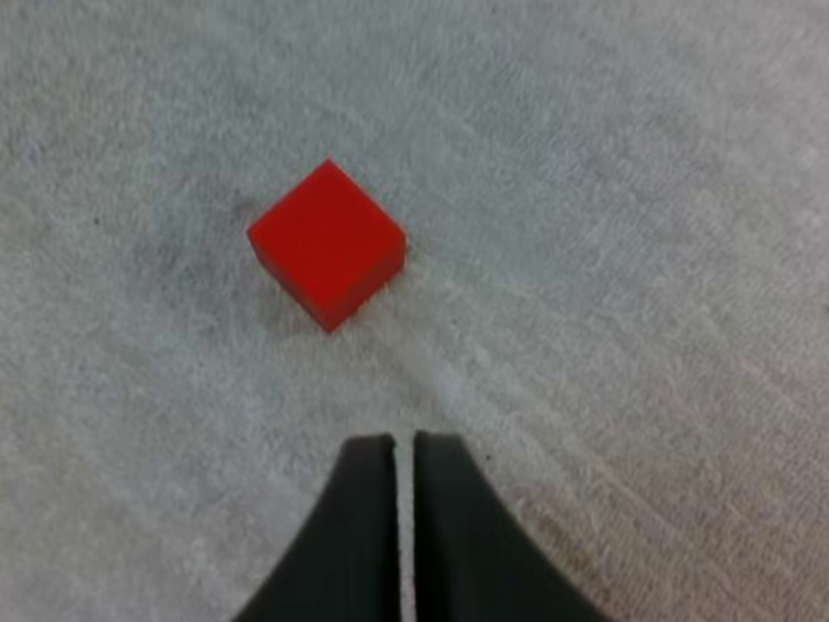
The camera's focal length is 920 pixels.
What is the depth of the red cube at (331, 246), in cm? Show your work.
Physical size ≈ 4.4 cm
Opposite edges: (285, 196), (374, 293)
Size in pixels = √((374 - 285)² + (293 - 196)²) = 132 px
Depth = focal length × physical size / size in pixels = 920 × 4.4 / 132 = 30.7 cm
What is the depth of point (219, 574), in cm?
29.0
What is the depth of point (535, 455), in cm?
29.8
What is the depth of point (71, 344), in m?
0.314
